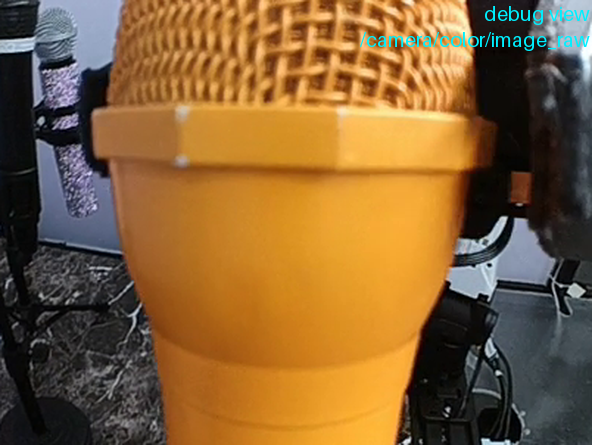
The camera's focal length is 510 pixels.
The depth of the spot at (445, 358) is 604 mm.
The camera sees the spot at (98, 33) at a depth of 691 mm.
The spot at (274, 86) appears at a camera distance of 46 mm.
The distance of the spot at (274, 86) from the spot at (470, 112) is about 26 mm.
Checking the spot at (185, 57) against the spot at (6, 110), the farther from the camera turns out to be the spot at (6, 110).
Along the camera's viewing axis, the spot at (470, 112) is 57 mm out.
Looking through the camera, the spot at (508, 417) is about 572 mm away.
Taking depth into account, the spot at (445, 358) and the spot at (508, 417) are 117 mm apart.
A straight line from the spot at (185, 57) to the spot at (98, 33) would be 757 mm long.
